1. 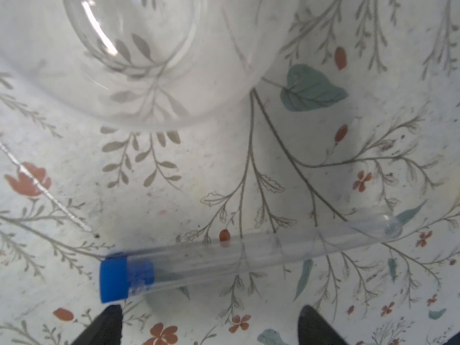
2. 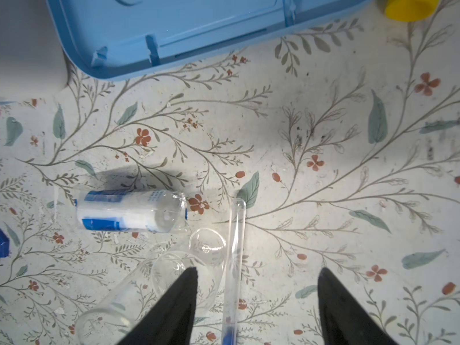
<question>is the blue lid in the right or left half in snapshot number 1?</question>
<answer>left</answer>
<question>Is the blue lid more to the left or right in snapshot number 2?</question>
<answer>left</answer>
